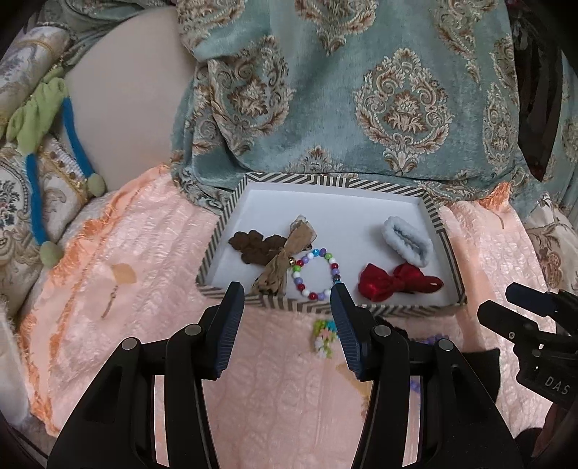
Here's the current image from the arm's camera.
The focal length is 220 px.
- From this vantage point, how far off is point (x=181, y=413)?
a. 8 mm
b. 39 mm
c. 18 mm
d. 85 mm
- b
- i need the depth for point (x=358, y=220)
a. 212 mm
b. 340 mm
- b
- How far does point (x=266, y=375) lie from the point of view of this shot?
a. 278 mm
b. 191 mm
c. 91 mm
d. 132 mm
- b
- What's the depth of point (x=383, y=173) in this frame?
a. 806 mm
b. 389 mm
- b
- Tell me: point (x=207, y=161) or point (x=241, y=236), which is nearer the camera?
a. point (x=207, y=161)
b. point (x=241, y=236)
- b
- Estimate the distance from the camera to point (x=139, y=97).
a. 560 mm
b. 246 mm
c. 372 mm
d. 163 mm
- c
